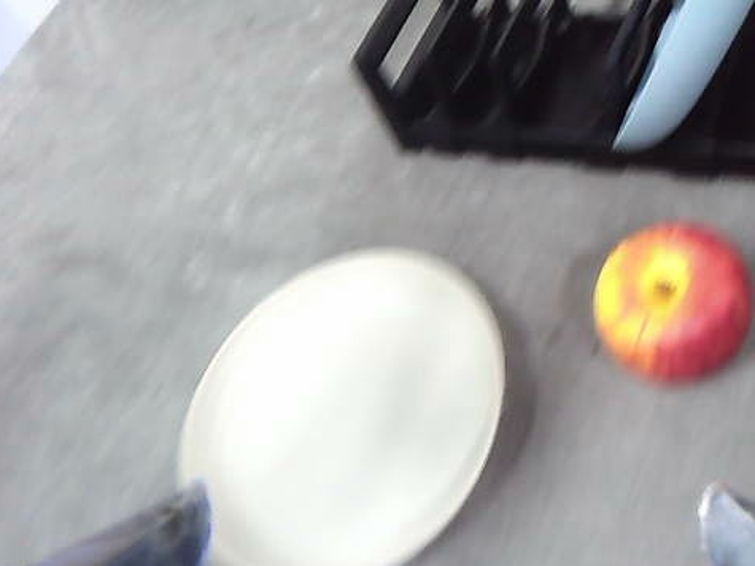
Where's the plate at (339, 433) relative to the claw, left or right?

left

What's the approach distance from the fingertips to the plate? Measure in meters. Number only.

0.265

Give the along-axis distance from the fingertip plane to the apple. Measure in meters. Number only.

0.192

Right or left: which way to slide the gripper toward the apple?

right

